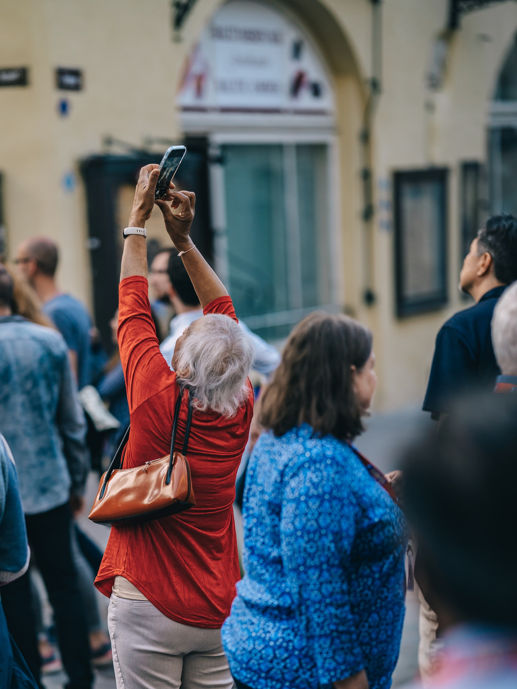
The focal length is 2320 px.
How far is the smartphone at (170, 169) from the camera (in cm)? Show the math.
Edge pixels: (182, 145), (155, 199)
True size across the view ≈ 15.6 cm
Size in pixels = √((182 - 155)² + (199 - 145)²) = 60 px
Distance = focal length × true size / size in pixels = 2320 × 15.6 / 60 = 603.2 cm
